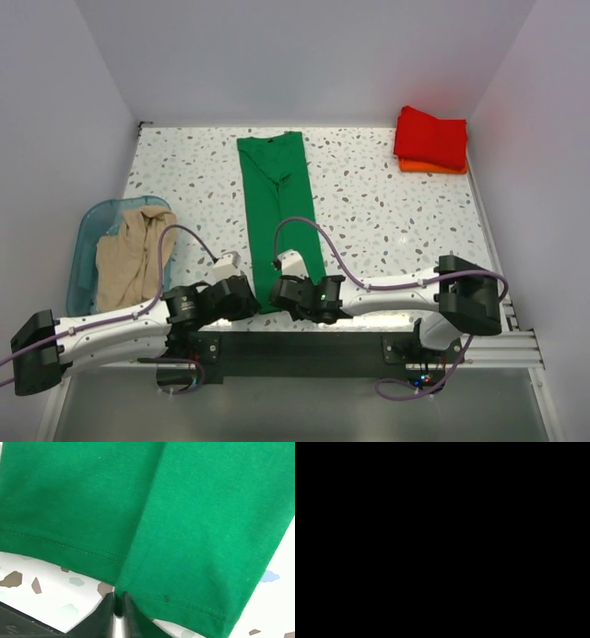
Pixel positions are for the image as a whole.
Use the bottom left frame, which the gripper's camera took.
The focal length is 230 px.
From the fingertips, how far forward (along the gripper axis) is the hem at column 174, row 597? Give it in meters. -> 0.013 m from the fingertips.
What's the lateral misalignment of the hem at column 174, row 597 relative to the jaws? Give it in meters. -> About 0.041 m to the right.
